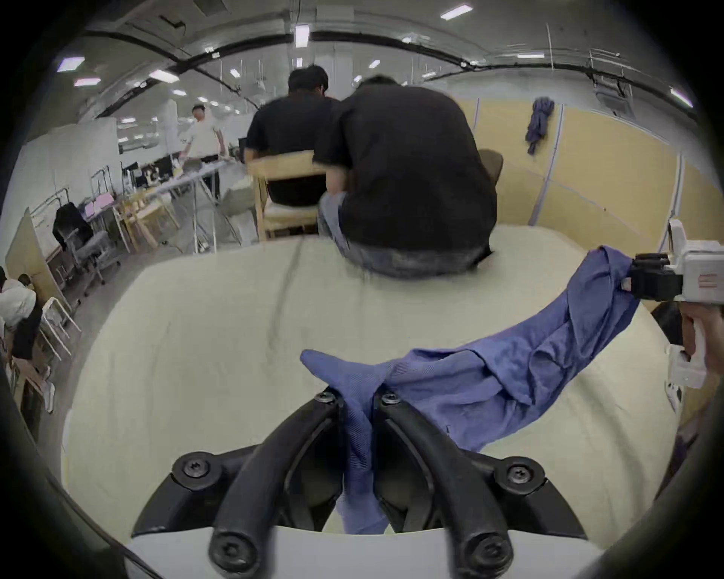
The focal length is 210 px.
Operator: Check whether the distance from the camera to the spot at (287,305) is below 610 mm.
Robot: yep
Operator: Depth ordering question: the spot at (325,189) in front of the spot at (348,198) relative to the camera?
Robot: nope
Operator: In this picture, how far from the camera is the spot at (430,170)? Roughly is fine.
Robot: About 369 mm.
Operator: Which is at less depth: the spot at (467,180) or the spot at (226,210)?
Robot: Should be the spot at (467,180).
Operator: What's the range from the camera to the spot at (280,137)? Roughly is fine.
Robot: Depth: 664 mm.
